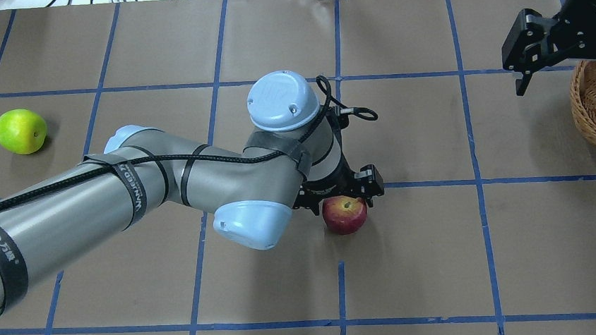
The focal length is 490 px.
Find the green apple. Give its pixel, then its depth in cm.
(22, 131), 89.5 cm
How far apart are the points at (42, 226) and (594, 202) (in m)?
0.819
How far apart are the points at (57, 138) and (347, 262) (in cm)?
61.6
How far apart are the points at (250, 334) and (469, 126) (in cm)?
53.9
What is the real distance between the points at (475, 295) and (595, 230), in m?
0.237
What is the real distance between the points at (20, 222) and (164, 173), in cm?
17.0
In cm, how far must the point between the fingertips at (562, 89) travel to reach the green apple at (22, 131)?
88.7
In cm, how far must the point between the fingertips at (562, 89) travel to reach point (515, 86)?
5.4
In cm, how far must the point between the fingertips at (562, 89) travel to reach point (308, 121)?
28.4
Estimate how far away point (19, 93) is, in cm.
100.9
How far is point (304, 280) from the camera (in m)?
0.815
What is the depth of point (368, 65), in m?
0.991
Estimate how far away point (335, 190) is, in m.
0.694
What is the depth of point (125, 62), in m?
1.033
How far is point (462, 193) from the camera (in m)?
0.865
